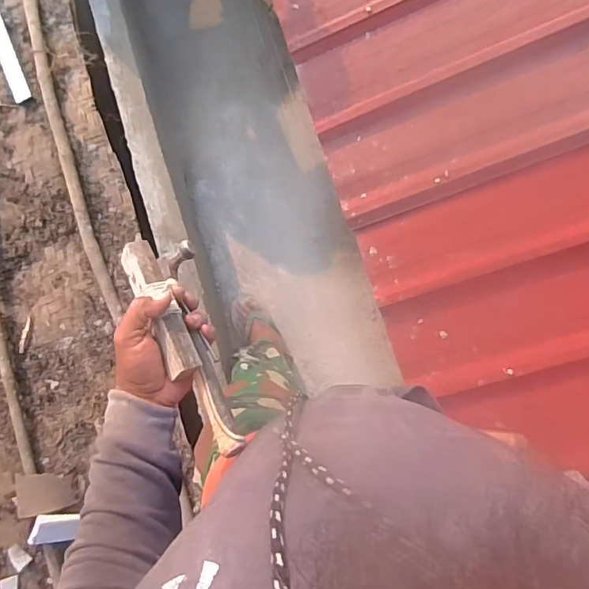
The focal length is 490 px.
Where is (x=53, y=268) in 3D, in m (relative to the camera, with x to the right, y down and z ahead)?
(-1.038, -0.112, 2.041)

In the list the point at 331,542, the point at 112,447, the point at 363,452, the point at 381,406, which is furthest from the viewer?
the point at 112,447

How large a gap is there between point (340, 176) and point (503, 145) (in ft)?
1.374

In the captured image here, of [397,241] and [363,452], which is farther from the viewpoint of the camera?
[397,241]

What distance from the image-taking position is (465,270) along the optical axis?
4.133ft

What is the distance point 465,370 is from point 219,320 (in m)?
0.723

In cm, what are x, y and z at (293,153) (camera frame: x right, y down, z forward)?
(-0.5, -47.2, 162.0)

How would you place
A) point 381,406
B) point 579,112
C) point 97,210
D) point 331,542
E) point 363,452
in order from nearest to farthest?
point 331,542, point 363,452, point 381,406, point 579,112, point 97,210

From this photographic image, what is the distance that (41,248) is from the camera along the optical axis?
2.053m

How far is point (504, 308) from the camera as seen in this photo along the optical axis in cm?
125.0

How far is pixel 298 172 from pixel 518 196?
2.245 ft

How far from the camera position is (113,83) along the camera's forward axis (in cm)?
135.6

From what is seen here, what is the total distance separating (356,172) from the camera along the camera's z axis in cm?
132.0

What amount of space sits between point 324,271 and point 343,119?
1.570 feet

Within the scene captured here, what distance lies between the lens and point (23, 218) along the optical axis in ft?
6.811

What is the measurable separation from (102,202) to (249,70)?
2.829ft

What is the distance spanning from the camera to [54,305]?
79.14 inches

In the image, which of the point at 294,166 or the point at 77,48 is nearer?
the point at 294,166

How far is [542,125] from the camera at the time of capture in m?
1.248

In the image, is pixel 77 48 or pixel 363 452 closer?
pixel 363 452

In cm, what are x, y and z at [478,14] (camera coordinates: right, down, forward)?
(47.4, -72.3, 126.6)

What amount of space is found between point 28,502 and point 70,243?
1.049m

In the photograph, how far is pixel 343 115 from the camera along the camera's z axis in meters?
1.310
